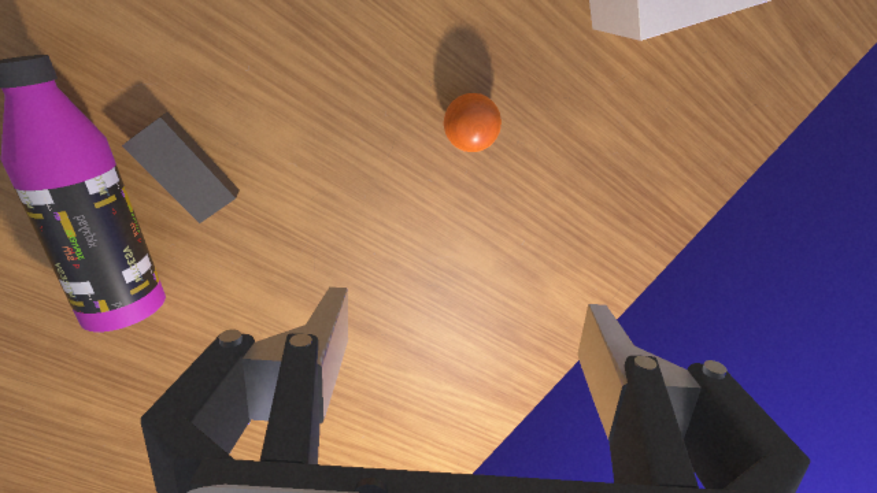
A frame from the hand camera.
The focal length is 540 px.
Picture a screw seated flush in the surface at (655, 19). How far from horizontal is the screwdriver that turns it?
90 deg
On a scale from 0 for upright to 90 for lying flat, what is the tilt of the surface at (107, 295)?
74 deg
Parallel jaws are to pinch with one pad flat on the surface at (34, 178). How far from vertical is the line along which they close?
7 deg
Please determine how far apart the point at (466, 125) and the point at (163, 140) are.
7.7 inches
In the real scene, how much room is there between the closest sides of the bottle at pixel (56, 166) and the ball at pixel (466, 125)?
8.4 inches
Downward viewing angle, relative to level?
61 deg
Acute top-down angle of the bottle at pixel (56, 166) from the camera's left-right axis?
85 deg
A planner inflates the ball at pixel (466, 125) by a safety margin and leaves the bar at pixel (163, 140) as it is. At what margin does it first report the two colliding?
6.0 inches
